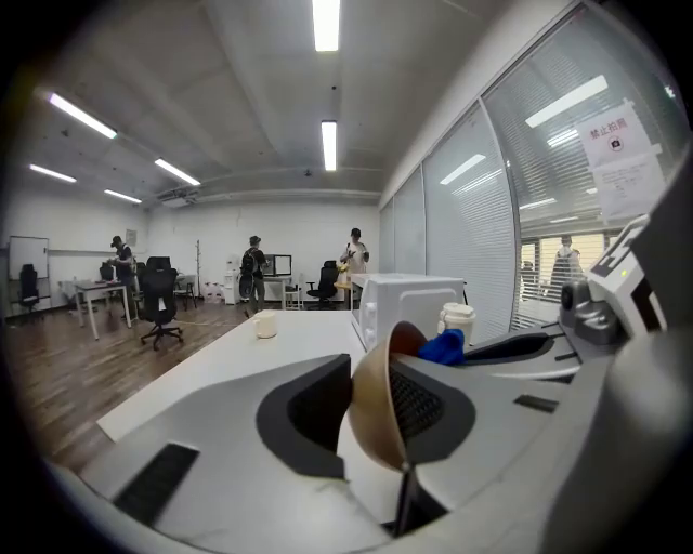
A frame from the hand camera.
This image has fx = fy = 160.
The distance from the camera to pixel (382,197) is 134 in.
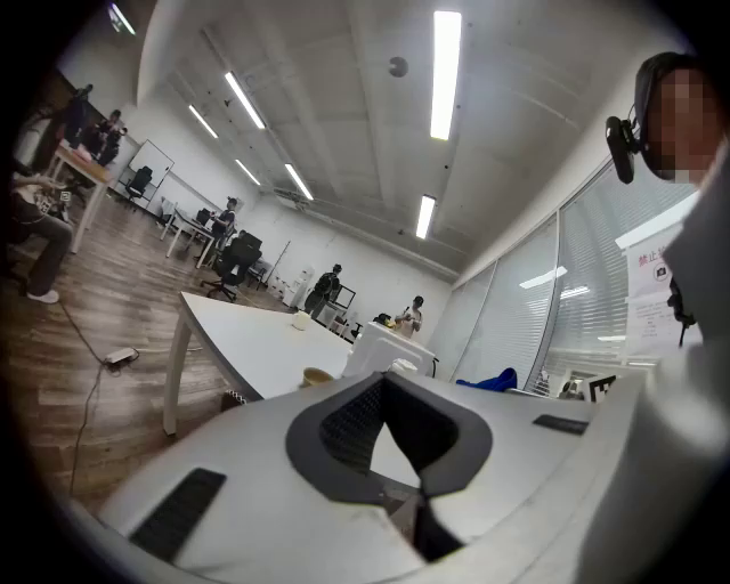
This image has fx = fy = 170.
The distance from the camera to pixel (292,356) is 23 in.
